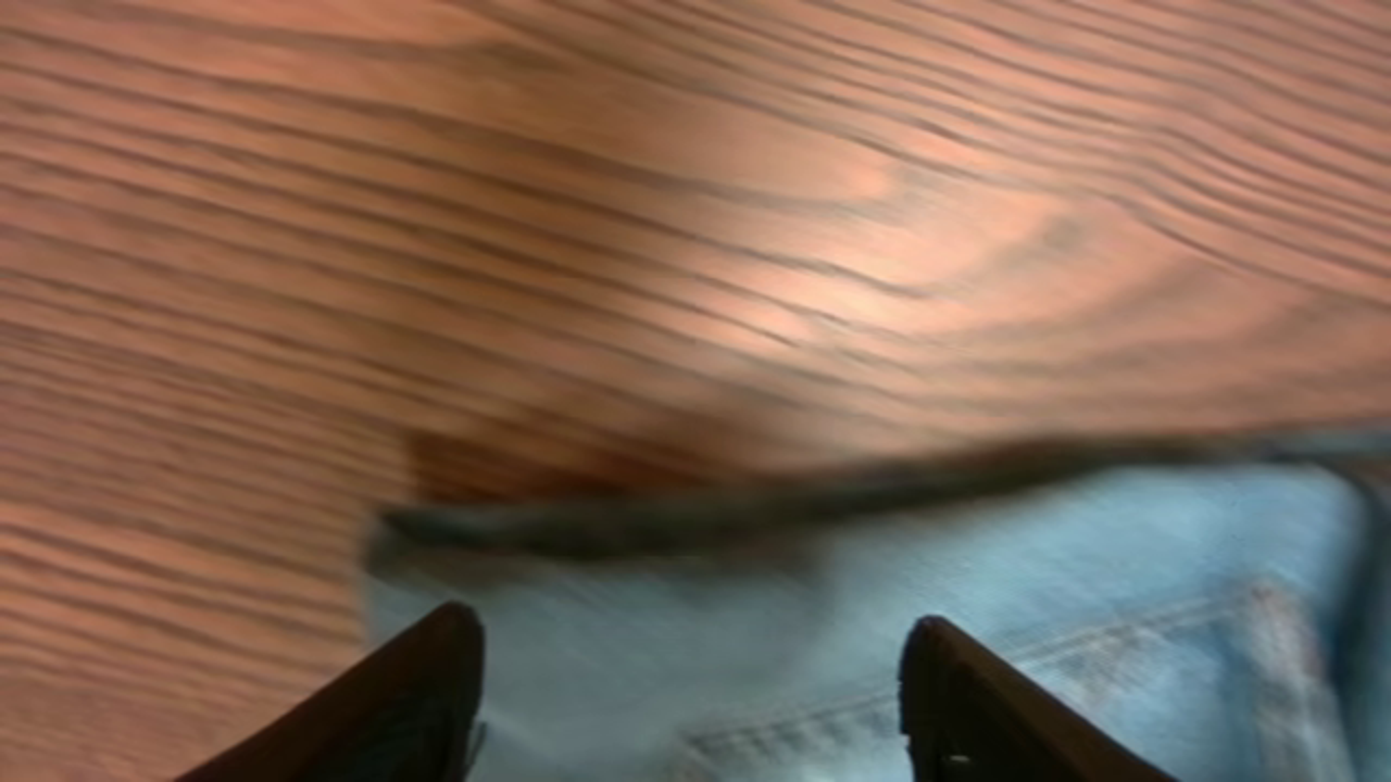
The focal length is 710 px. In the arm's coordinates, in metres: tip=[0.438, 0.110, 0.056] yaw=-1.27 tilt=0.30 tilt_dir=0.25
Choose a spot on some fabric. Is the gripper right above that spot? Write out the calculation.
Fabric: pixel (1161, 585)
Spot straight below the gripper: (688, 500)
Gap right in the image ≈ 0.111 m
Gap up in the image ≈ -0.021 m
Image right, in the arm's axes = (cos(yaw), sin(yaw)) = (cos(-1.27), sin(-1.27)) = (0.296, -0.955)
Image up, in the arm's axes = (-sin(yaw), cos(yaw)) = (0.955, 0.296)
Move = gap right × image right + gap up × image up = 0.111 × (0.296, -0.955) + (-0.021) × (0.955, 0.296) = (0.013, -0.112) m
Goal = tip + move = (0.438, 0.110) + (0.013, -0.112) = (0.451, -0.002) m
Distance to move = √(0.013² + (-0.112)²) = 0.113 m
Lined up (within 0.02 m)? 0.113 ≥ 0.02, so no
